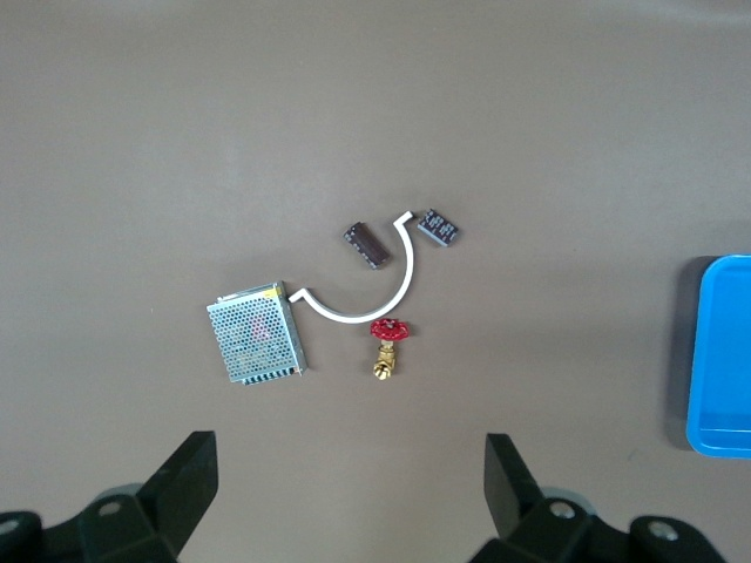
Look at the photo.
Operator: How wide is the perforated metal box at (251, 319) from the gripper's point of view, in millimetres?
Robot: 104 mm
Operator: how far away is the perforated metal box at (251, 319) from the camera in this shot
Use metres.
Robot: 0.601 m
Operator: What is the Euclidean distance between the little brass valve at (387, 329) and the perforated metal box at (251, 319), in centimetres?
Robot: 18.0 cm
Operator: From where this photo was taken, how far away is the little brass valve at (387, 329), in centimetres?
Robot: 59.2 cm
